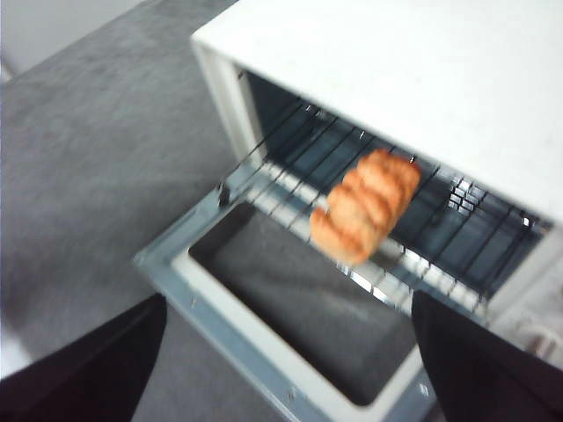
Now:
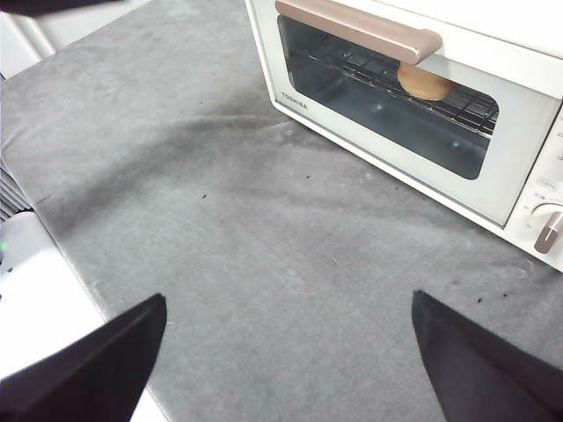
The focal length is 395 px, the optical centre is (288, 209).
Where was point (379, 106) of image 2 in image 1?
hidden
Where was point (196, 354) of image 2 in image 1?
out of view
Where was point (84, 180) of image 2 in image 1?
[36, 254]
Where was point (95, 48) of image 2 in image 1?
[41, 85]
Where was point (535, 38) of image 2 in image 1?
[531, 196]
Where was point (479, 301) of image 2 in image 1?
hidden
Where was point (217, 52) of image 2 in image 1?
[178, 94]
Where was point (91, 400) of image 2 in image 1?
on the gripper
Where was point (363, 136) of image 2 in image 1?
hidden
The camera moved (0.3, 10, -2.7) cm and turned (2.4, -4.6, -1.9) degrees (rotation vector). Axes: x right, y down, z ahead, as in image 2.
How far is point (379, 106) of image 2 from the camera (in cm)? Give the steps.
In image 1: hidden, so can't triangulate
Depth ≈ 46.8 cm
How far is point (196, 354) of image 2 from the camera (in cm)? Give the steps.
In image 1: out of view, so can't triangulate
Depth ≈ 35.7 cm
